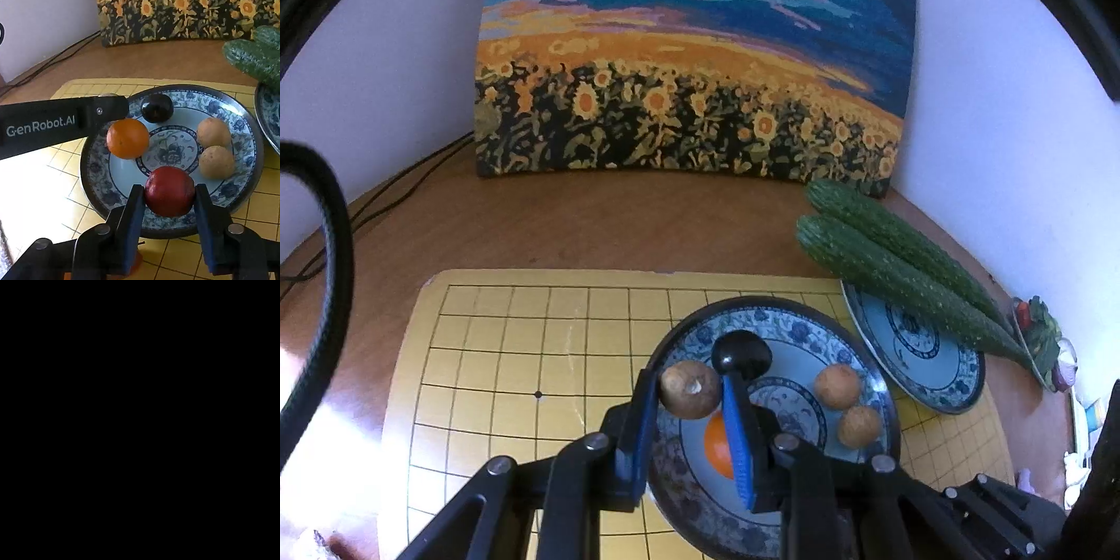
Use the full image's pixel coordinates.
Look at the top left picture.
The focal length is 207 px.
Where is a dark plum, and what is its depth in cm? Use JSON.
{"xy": [157, 108], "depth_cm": 17.6}
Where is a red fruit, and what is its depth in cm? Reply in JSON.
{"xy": [169, 191], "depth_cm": 10.3}
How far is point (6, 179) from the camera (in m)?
0.182
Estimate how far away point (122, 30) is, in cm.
34.4
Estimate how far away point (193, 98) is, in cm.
20.1
